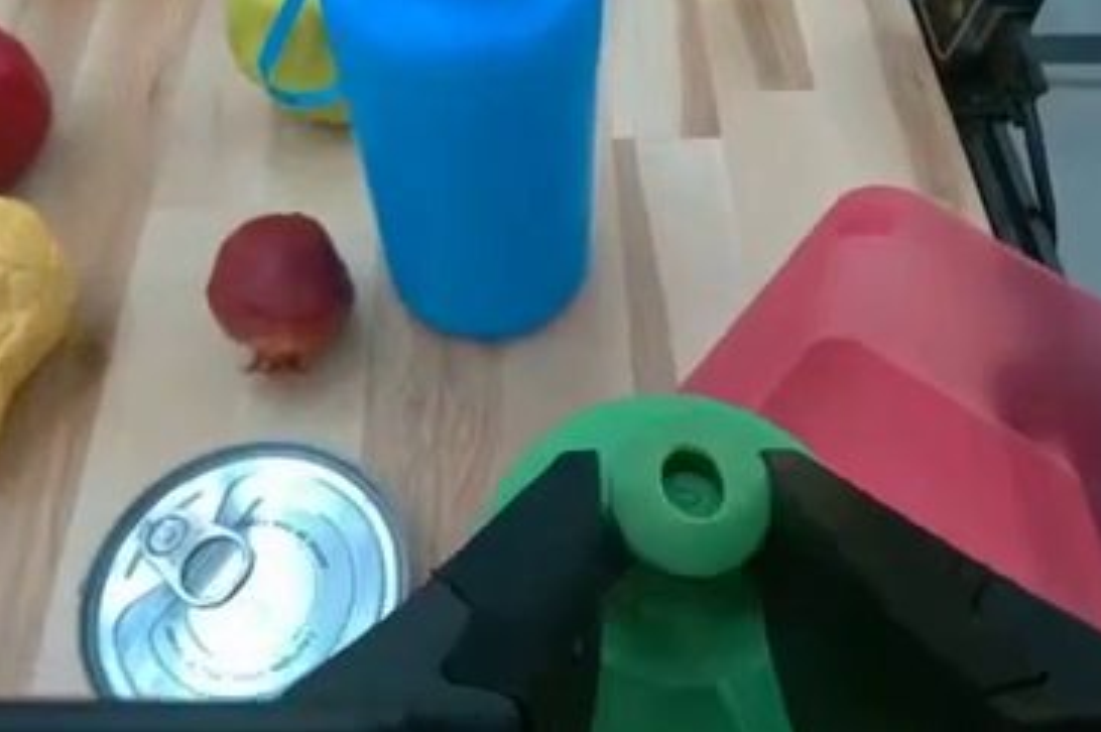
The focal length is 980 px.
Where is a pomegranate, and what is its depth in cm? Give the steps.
Pixel: (279, 288)
Endpoints: (242, 224), (317, 359)
Size in pixels = √((317 − 242)² + (359 − 224)²) = 154 px
Physical size ≈ 5.0 cm
Distance from the camera = focal length × physical size / size in pixels = 980 × 5.0 / 154 = 31.8 cm
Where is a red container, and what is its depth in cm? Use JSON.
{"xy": [1081, 449], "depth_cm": 31.4}
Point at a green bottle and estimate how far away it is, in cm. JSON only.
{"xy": [673, 585], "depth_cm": 10.2}
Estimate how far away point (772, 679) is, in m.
0.104
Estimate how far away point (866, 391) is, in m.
0.340
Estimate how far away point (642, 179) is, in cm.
38.9
